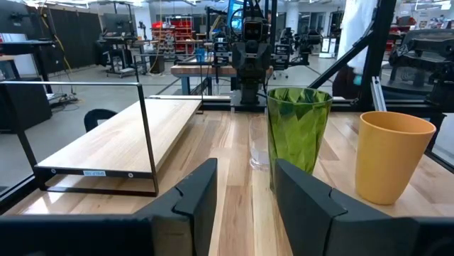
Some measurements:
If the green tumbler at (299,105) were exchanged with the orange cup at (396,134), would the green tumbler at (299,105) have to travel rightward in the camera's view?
yes
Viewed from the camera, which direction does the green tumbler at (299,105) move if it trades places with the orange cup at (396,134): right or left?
right
